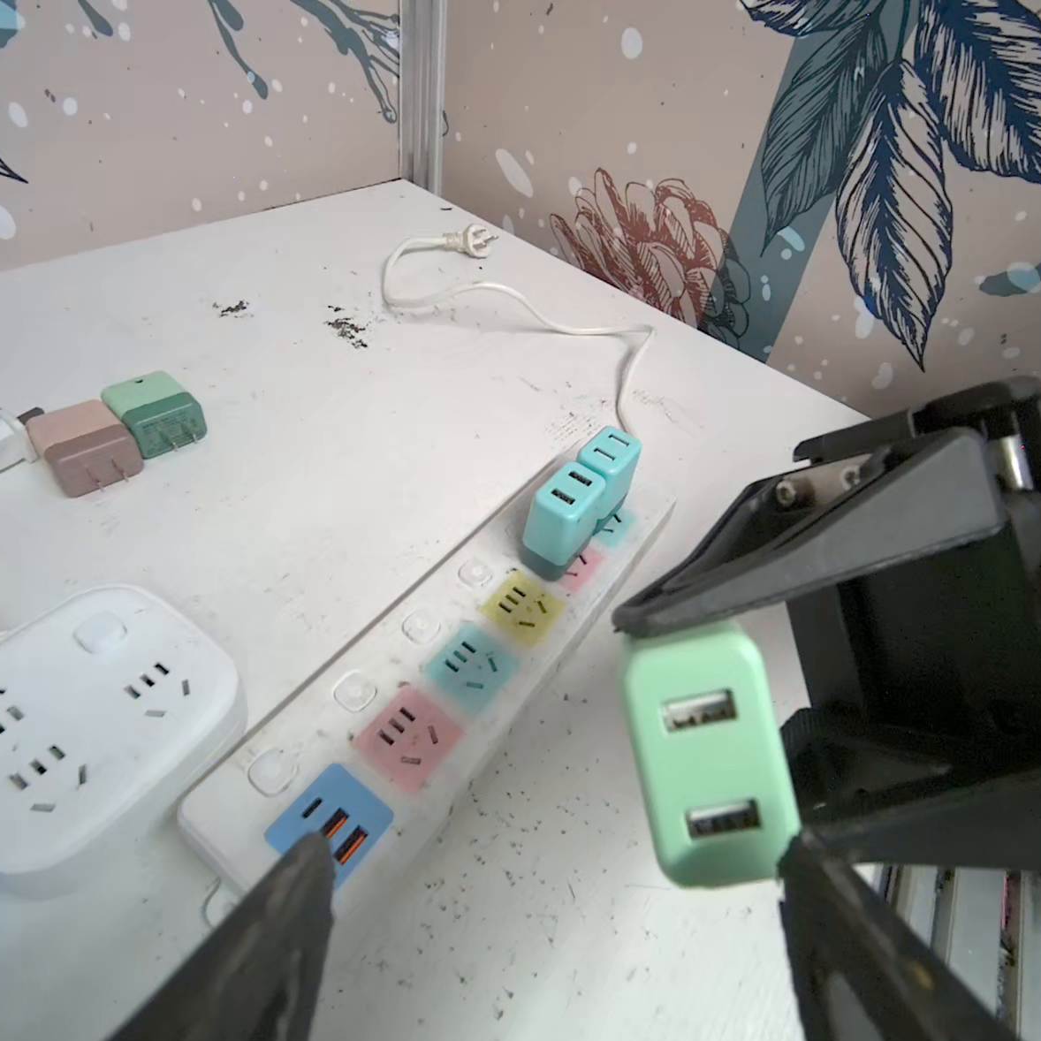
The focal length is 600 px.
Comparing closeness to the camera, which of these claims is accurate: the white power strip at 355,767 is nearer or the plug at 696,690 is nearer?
The plug is nearer
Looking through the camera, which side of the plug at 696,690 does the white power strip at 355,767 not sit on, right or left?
Right
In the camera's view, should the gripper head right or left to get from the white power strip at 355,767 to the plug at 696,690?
Right
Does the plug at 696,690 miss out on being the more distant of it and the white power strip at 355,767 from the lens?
Yes
